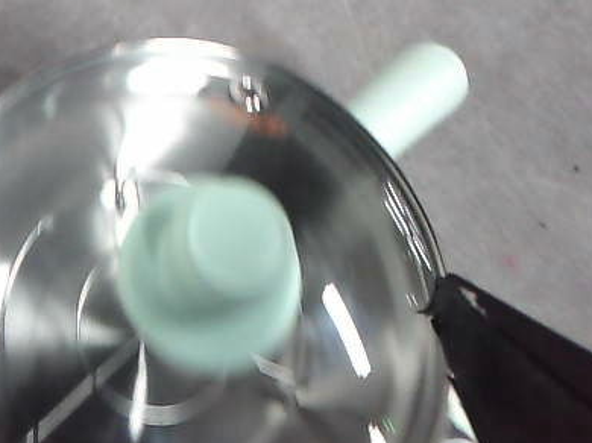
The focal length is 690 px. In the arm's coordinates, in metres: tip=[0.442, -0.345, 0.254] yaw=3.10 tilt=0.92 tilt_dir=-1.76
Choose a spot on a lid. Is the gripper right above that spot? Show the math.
Lid: pixel (103, 380)
Spot straight below the gripper: (164, 366)
Offset right in the picture: about -0.011 m
Offset up in the picture: about 0.008 m (measured in the arm's xy plane; from this camera angle, the point appears below the landing spot)
Picture right, in the arm's axes = (cos(yaw), sin(yaw)) = (cos(3.10), sin(3.10)) = (-0.999, 0.042)
Picture up, in the arm's axes = (-sin(yaw), cos(yaw)) = (-0.042, -0.999)
Move = offset right * picture right + offset up * picture up = -0.011 * (-0.999, 0.042) + 0.008 * (-0.042, -0.999) = (0.011, -0.008) m
Goal = tip + move = (0.442, -0.345) + (0.011, -0.008) = (0.453, -0.353) m
Length of the move = sqrt(0.011^2 + (-0.008)^2) = 0.014 m
Lined up (within 0.02 m)? 0.014 < 0.02, so yes
